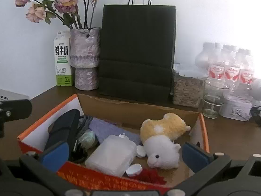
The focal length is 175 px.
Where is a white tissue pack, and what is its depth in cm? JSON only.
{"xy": [112, 153], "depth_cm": 30.1}
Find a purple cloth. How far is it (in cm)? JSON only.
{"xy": [102, 126], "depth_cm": 40.8}
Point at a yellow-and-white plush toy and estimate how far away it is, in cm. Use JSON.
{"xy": [161, 136], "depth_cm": 33.7}
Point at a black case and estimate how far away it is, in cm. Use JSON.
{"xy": [64, 126], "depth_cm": 32.6}
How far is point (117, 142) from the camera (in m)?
0.324
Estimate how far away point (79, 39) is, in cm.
59.1
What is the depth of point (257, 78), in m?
0.532
